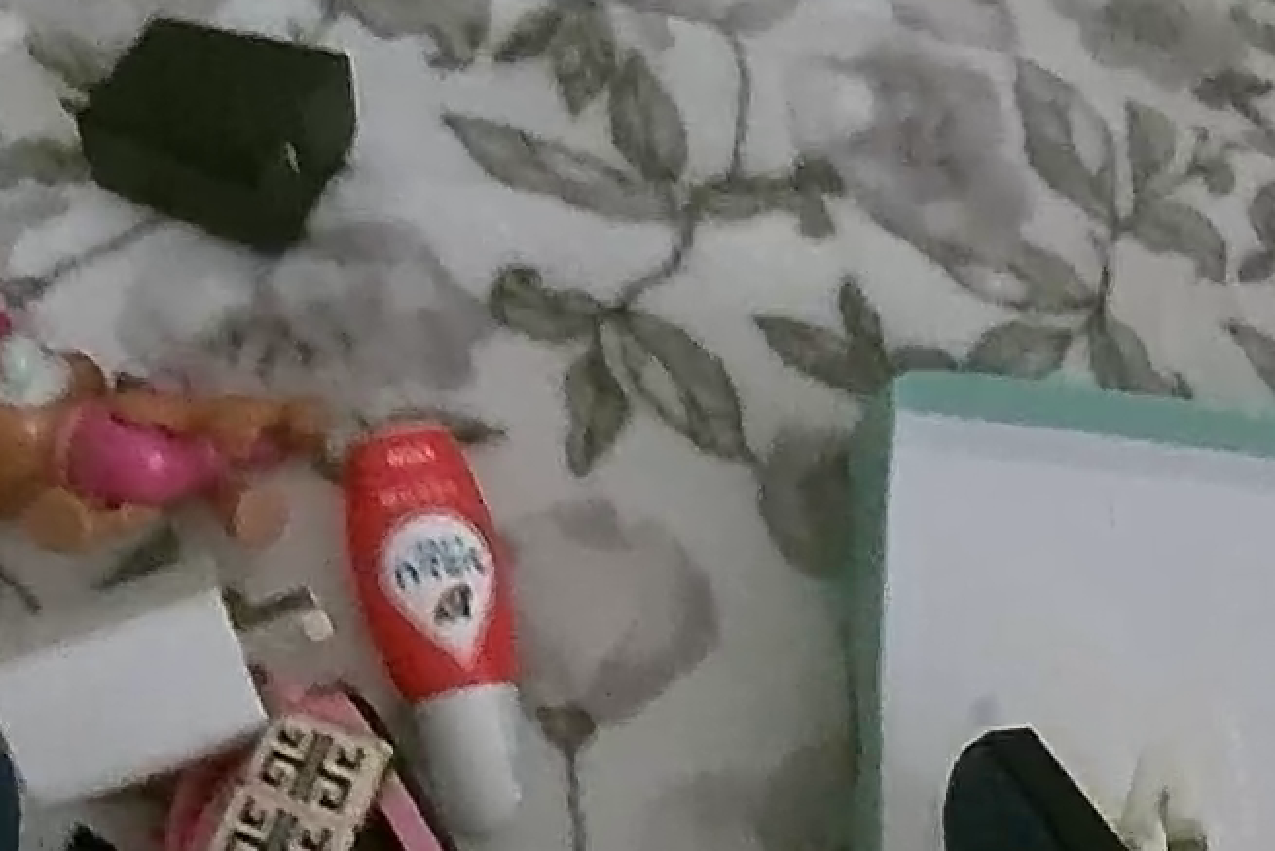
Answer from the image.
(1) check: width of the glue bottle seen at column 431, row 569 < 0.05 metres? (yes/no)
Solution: Yes
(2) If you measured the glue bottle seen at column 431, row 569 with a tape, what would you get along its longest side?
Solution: 0.078 metres
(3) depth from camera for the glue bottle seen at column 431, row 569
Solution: 0.218 metres
